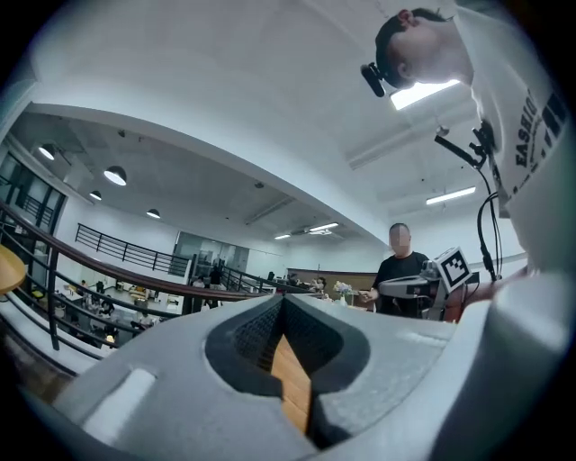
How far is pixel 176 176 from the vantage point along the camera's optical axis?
3571 mm

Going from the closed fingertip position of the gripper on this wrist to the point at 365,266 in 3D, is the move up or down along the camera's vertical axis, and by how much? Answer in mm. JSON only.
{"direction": "down", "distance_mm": 1324}

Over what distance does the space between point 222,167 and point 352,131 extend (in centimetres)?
314.3

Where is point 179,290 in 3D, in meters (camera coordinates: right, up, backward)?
(-0.746, -0.436, -0.777)

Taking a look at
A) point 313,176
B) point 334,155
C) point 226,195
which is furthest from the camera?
point 226,195

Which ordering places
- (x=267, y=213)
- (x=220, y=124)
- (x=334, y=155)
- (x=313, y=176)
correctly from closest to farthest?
(x=220, y=124)
(x=313, y=176)
(x=334, y=155)
(x=267, y=213)

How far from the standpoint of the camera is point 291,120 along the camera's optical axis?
1.807 meters

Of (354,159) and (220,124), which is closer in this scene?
(220,124)

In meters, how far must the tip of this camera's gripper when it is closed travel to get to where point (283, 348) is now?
0.887

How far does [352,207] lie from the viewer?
91.38 inches

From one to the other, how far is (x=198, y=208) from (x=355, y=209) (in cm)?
601.0

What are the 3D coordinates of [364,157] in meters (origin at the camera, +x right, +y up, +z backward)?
(1.625, 1.481, -2.394)

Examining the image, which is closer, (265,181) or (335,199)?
(265,181)

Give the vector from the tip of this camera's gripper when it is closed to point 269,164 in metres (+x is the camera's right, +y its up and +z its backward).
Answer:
(-0.174, 0.745, -1.265)

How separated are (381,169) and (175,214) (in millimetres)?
7249

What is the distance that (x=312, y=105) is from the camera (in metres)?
1.771

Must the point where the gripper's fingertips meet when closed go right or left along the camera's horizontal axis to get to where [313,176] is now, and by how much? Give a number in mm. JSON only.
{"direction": "right", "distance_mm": 388}

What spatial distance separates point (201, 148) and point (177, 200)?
5486 mm

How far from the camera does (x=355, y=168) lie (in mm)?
2615

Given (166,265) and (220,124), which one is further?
(166,265)

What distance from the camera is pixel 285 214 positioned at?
5.484m

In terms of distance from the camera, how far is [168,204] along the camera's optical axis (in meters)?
4.710

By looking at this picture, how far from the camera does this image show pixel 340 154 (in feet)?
8.119

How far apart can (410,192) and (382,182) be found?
105.3cm

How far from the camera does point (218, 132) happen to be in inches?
42.75

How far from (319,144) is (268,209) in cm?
329.9

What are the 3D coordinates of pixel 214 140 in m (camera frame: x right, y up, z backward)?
(-0.648, 0.813, -1.050)
